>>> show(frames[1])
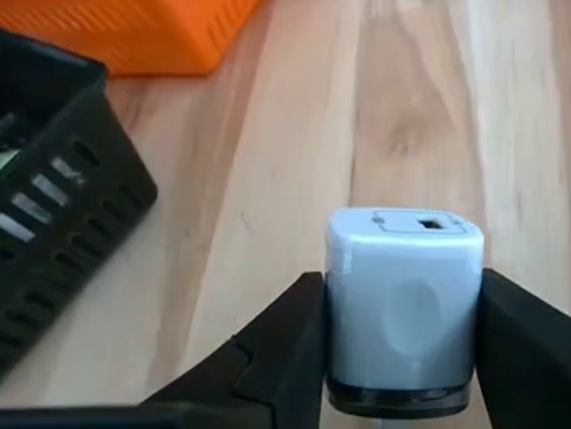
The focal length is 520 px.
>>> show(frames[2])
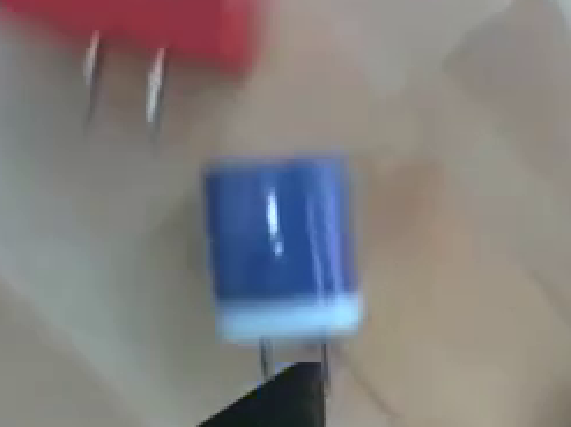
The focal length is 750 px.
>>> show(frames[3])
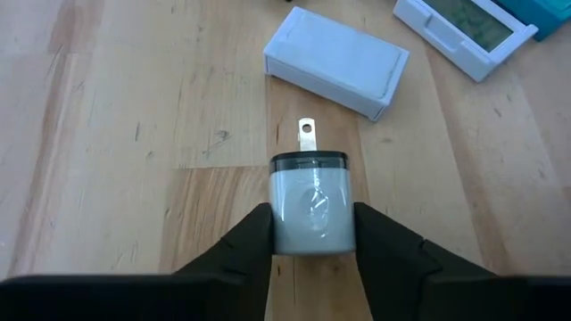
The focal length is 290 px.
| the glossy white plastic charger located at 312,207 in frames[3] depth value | 0.092 m |
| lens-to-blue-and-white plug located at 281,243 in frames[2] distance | 0.147 m |
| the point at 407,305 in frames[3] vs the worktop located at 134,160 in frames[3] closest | the point at 407,305 in frames[3] |
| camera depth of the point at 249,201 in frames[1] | 0.180 m |
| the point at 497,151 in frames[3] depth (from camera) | 0.137 m |
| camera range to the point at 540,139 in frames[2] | 0.169 m |
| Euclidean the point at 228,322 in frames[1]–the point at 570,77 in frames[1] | 0.127 m |
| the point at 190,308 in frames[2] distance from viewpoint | 0.179 m |
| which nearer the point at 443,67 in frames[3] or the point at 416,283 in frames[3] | the point at 416,283 in frames[3] |
